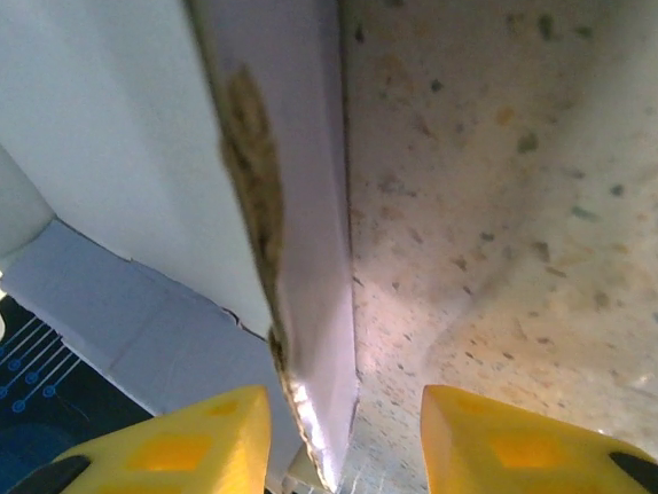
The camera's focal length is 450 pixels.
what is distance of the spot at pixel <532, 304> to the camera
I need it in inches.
Approx. 2.5 in.
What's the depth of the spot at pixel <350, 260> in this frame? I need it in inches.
Approx. 3.2 in.
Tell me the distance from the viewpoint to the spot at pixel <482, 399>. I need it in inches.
Approx. 3.2 in.
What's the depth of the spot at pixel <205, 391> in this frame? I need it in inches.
Approx. 4.6 in.
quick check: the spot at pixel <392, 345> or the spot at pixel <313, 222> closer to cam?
The spot at pixel <313, 222>.
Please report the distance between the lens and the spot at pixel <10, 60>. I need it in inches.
Approx. 3.6 in.
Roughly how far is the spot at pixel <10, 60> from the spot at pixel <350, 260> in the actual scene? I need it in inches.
Approx. 3.1 in.
